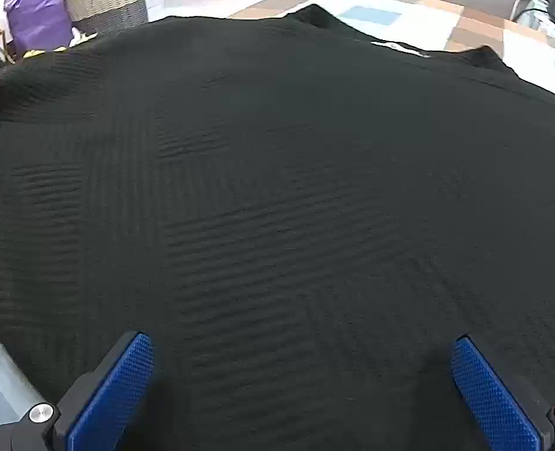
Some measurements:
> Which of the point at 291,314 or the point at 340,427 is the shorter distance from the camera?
the point at 340,427
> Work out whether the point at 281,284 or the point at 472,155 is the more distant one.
the point at 472,155
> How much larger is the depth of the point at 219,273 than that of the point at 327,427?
0.036 m
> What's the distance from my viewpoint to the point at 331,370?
0.117 m
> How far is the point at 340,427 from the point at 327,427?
0.004 m
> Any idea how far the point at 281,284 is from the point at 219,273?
0.026 m
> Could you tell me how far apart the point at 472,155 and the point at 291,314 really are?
0.124 m
